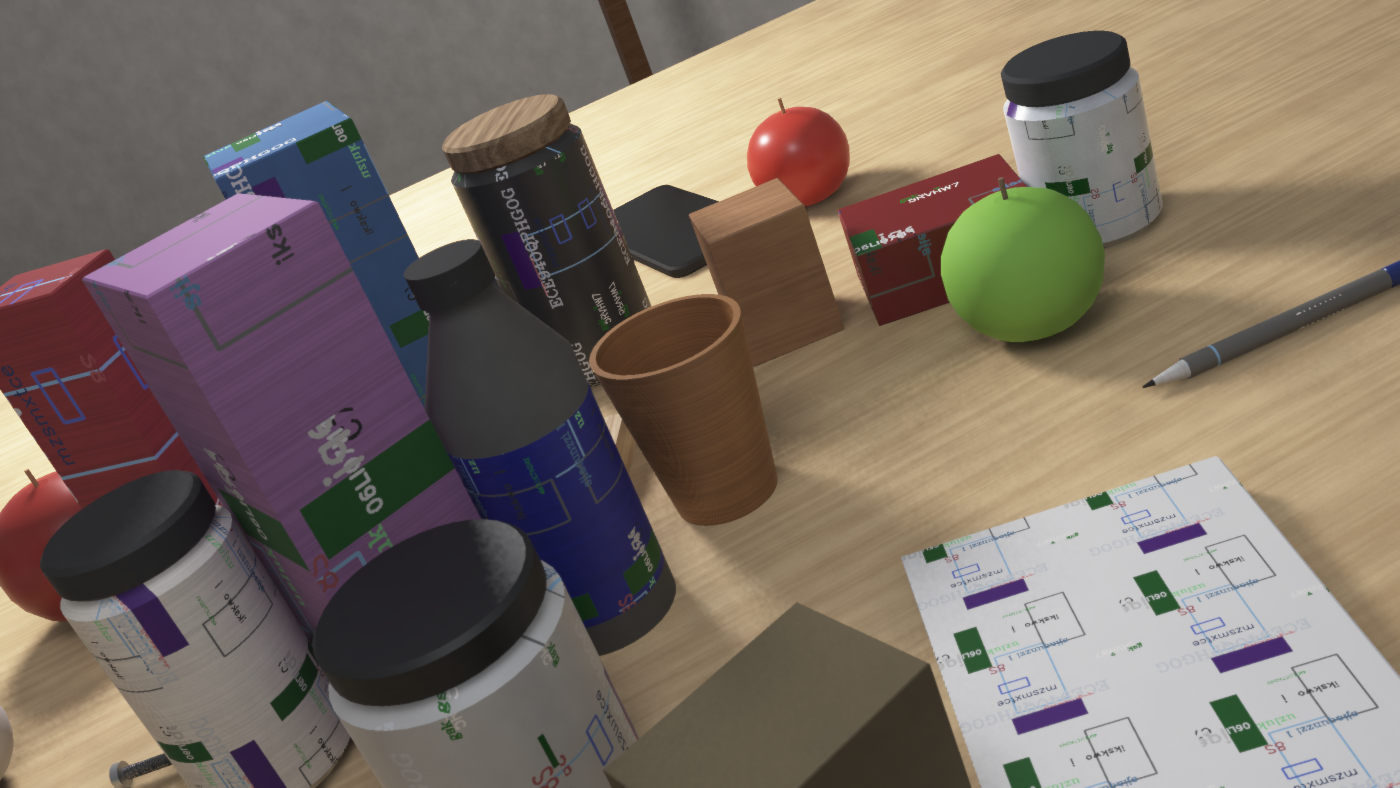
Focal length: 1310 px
Out of the jar @ (196, 636) and the spot at (963, 234), closest to the camera is the jar @ (196, 636).
In the depth comparison of the spot at (397, 100) and the cup @ (692, 404), the closer one is the cup @ (692, 404).
Out of the spot at (649, 325) and the spot at (990, 110), the one further from the camera is the spot at (990, 110).
